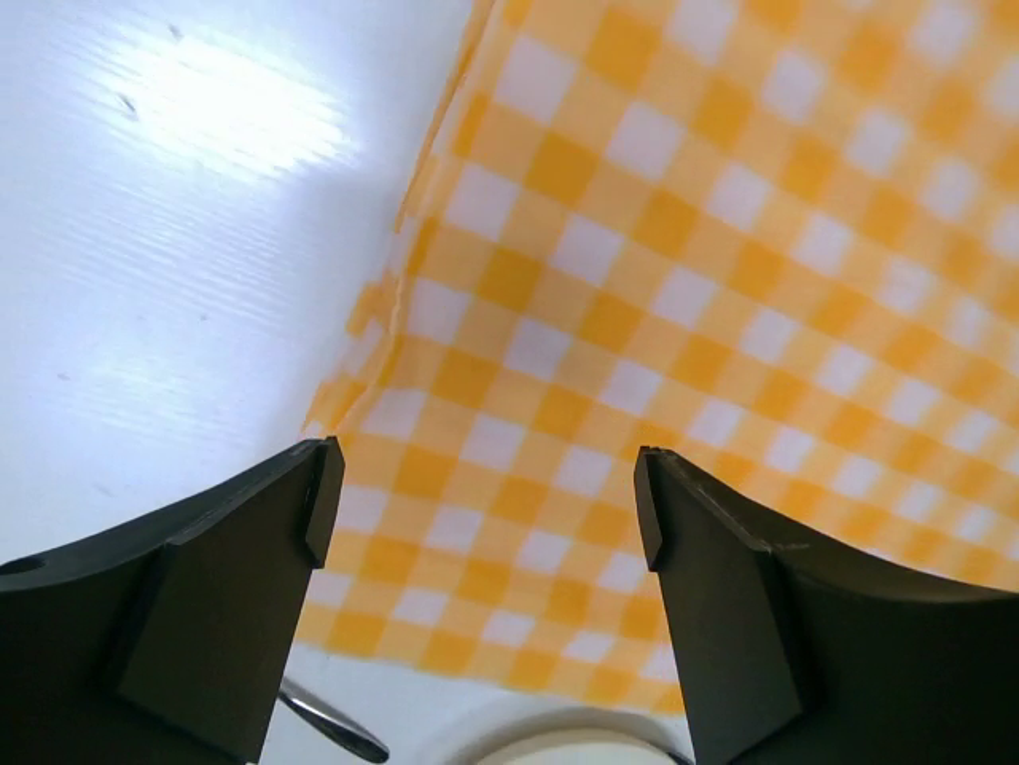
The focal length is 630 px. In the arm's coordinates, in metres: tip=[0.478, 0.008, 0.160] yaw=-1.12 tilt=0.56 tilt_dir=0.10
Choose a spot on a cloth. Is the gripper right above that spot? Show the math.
Cloth: at (709, 230)
Going straight down, the gripper lands at: (434, 318)
Gap right in the image ≈ 0.123 m
Gap up in the image ≈ 0.036 m
Image right, in the arm's axes = (cos(yaw), sin(yaw)) = (cos(-1.12), sin(-1.12)) = (0.436, -0.900)
Image up, in the arm's axes = (-sin(yaw), cos(yaw)) = (0.900, 0.436)
Move = gap right × image right + gap up × image up = 0.123 × (0.436, -0.900) + 0.036 × (0.900, 0.436) = (0.086, -0.095) m
Goal = tip + move = (0.478, 0.008) + (0.086, -0.095) = (0.564, -0.087) m
Length of the move = √(0.086² + (-0.095)²) = 0.128 m
Lined up (within 0.02 m)? 0.128 ≥ 0.02, so no
